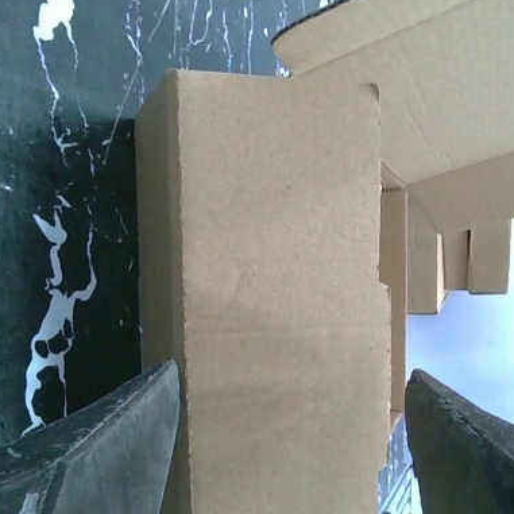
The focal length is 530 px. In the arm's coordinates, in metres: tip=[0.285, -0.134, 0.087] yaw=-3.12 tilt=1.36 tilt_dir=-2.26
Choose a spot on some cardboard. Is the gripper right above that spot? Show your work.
Cardboard: pixel (265, 298)
Going straight down, the gripper lands at: (232, 376)
Error right in the image ≈ 0.007 m
Error up in the image ≈ 0.023 m
Image right, in the arm's axes = (cos(yaw), sin(yaw)) = (cos(-3.12), sin(-3.12)) = (-1.000, -0.022)
Image up, in the arm's axes = (-sin(yaw), cos(yaw)) = (0.022, -1.000)
Move = error right × image right + error up × image up = 0.007 × (-1.000, -0.022) + 0.023 × (0.022, -1.000) = (-0.006, -0.023) m
Goal = tip + move = (0.285, -0.134) + (-0.006, -0.023) = (0.279, -0.157) m
Distance to move = √((-0.006)² + (-0.023)²) = 0.024 m
Lined up (within 0.02 m)? 0.024 ≥ 0.02, so no
